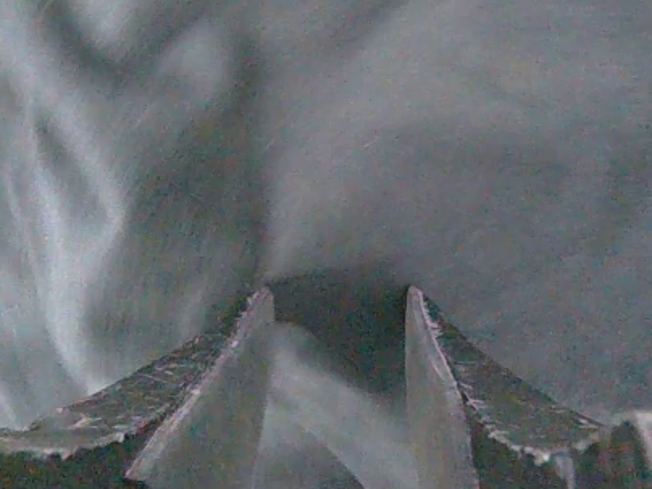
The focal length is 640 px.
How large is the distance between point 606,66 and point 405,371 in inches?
3.27

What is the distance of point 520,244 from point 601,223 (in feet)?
0.057

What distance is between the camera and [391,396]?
0.160 metres

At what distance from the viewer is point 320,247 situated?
0.143 m

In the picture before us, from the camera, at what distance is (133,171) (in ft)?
0.489

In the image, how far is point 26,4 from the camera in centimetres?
13.7

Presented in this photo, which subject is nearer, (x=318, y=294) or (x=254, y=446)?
(x=254, y=446)

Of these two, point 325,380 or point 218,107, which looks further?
point 325,380

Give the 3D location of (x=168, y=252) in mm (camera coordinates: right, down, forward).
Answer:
(-38, 2, 157)

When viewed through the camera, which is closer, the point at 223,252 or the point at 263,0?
the point at 263,0

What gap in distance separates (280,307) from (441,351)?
58 millimetres

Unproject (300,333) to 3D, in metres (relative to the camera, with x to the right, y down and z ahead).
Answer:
(-0.006, 0.022, 0.156)

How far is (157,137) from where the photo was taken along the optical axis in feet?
0.473

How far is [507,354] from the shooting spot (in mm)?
146

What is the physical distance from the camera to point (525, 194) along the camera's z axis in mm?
131

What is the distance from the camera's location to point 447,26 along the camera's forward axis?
122mm

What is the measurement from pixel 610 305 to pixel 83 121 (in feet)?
0.413

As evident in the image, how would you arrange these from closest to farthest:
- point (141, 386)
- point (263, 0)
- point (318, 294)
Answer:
point (141, 386)
point (263, 0)
point (318, 294)

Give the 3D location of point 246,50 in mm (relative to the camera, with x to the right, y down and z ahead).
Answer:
(-16, -40, 132)

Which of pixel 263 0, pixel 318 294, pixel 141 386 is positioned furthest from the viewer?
pixel 318 294

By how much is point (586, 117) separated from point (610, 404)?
0.069 meters

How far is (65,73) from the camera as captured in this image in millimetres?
143

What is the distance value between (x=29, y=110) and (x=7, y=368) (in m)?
0.084
